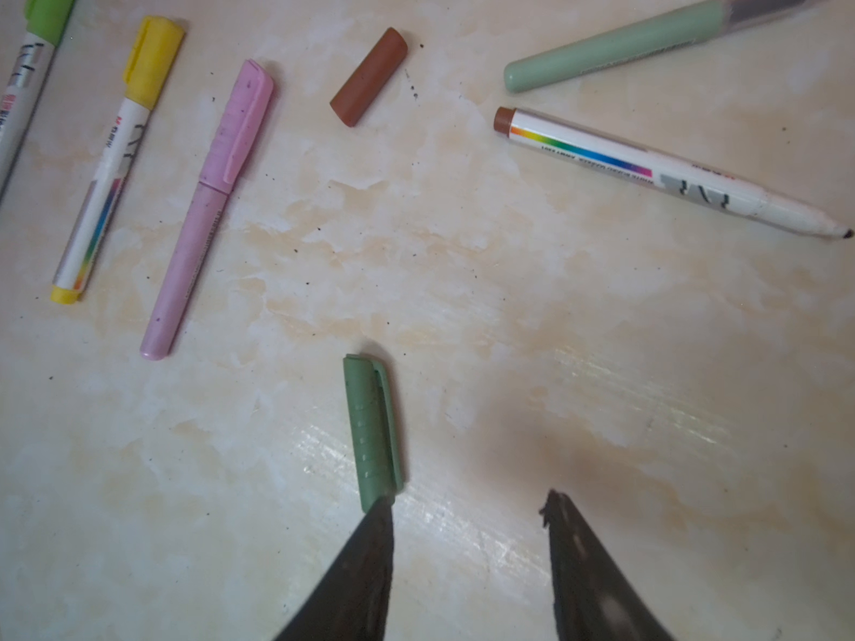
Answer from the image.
[request] The arm sets a ruler down so it separates the pink pen at [199, 223] from the white pen at [647, 167]. Which side of the ruler is the white pen at [647, 167] on in the image, left or right?
[A] left [B] right
[reply] B
[request] To stack the pink pen at [199, 223] on top of the white pen at [647, 167], which way across the picture must the pink pen at [199, 223] be moved, right or left?
[A] right [B] left
[reply] A
[request] Taking image rows numbered from the bottom, is the row of the white pen at [647, 167] minus the row of the dark green cap at [373, 431] negative or positive?
[A] negative [B] positive
[reply] B
